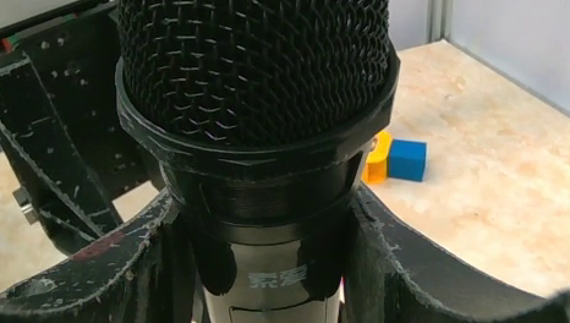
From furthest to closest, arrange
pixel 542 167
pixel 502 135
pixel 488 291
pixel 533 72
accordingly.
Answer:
pixel 533 72, pixel 502 135, pixel 542 167, pixel 488 291

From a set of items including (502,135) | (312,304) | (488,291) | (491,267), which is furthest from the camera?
(502,135)

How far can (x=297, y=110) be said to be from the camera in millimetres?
79

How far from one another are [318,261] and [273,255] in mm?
12

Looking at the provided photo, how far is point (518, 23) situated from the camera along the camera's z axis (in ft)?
2.441

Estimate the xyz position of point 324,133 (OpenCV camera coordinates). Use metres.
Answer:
(0.006, -0.004, 0.082)

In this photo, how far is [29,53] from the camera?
7.87 inches

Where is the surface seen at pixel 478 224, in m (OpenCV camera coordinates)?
(0.193, 0.062, 0.532)

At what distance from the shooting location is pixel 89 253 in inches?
3.64

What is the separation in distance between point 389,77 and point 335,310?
7.0 cm

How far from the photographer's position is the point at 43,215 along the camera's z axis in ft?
0.773

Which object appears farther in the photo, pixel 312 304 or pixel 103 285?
pixel 312 304

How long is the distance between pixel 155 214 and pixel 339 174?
42 millimetres

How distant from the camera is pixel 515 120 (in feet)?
2.186

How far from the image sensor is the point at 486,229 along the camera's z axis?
525mm

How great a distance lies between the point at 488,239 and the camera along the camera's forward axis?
51.5cm

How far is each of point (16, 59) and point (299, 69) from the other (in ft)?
0.508

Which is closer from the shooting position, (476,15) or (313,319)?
(313,319)

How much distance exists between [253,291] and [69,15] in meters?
0.150

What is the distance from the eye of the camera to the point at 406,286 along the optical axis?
76 millimetres

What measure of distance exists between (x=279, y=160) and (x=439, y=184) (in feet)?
1.741

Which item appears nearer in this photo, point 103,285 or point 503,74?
point 103,285

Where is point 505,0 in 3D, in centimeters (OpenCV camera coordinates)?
(32.2, -23.4, 75.0)
